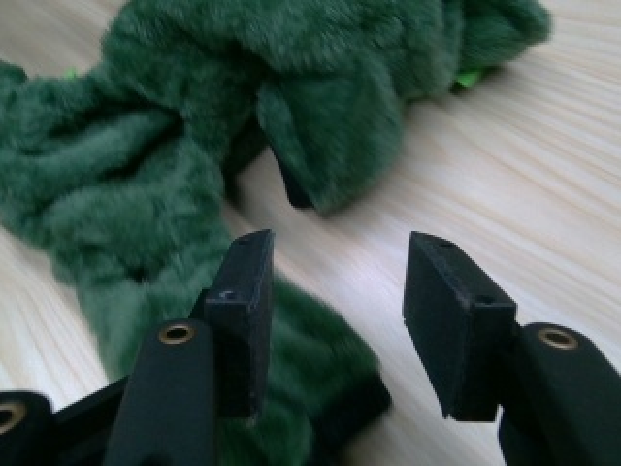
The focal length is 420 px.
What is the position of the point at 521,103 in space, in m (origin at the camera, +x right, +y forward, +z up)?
(0.092, 0.186, 0.057)

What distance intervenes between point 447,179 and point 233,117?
8.6 centimetres

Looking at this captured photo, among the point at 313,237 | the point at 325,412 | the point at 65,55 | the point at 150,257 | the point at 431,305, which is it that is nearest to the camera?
the point at 431,305

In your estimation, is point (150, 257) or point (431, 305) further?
point (150, 257)

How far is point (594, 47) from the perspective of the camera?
0.201 m

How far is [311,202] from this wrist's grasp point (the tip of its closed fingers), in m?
0.041

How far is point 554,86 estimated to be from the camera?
19.0cm

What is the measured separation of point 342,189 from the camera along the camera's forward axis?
0.480 ft

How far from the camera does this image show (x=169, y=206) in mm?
142

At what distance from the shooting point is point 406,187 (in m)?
0.169

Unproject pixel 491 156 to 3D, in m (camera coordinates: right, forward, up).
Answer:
(0.074, 0.173, 0.031)

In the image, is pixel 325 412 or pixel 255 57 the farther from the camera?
pixel 255 57

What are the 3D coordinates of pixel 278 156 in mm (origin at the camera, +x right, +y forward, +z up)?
(-11, 145, 26)

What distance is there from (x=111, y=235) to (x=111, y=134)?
0.045 metres

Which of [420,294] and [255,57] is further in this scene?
[255,57]

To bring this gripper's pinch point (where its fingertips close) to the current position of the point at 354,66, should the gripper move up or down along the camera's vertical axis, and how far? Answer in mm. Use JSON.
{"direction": "up", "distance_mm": 58}

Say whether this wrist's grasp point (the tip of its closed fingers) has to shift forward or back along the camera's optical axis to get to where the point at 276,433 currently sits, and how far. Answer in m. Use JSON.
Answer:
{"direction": "back", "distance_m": 0.024}

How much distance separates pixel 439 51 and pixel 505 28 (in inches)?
1.59

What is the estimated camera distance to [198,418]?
0.047 metres

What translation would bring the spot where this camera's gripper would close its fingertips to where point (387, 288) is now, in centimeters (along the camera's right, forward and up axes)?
(2.1, 3.5, -1.3)

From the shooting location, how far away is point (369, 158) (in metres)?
0.144

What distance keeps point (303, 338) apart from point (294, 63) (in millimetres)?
83

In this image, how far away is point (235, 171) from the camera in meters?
0.180

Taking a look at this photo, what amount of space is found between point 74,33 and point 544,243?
0.912 feet

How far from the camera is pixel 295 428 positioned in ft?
0.295

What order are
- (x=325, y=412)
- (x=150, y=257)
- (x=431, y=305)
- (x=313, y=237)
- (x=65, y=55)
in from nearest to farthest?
1. (x=431, y=305)
2. (x=325, y=412)
3. (x=150, y=257)
4. (x=313, y=237)
5. (x=65, y=55)

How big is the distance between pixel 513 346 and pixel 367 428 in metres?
0.067
